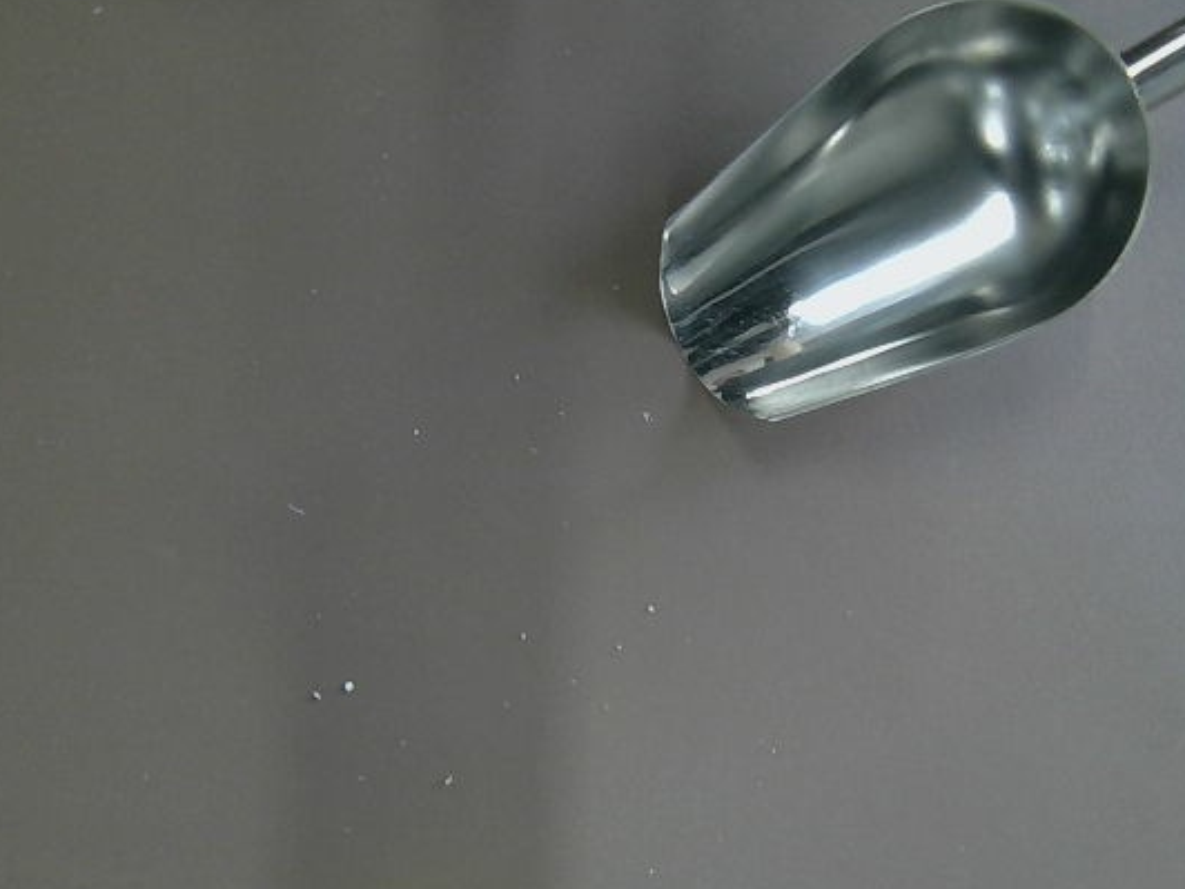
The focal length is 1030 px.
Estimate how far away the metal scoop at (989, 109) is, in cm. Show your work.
True size ≈ 9.3 cm
Edge pixels: (911, 16), (1117, 262)
Size in pixels = √((1117 − 911)² + (262 − 16)²) = 321 px
Depth = focal length × true size / size in pixels = 1030 × 9.3 / 321 = 29.8 cm
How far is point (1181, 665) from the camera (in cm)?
34.1
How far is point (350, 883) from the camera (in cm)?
34.3
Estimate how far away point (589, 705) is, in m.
0.342
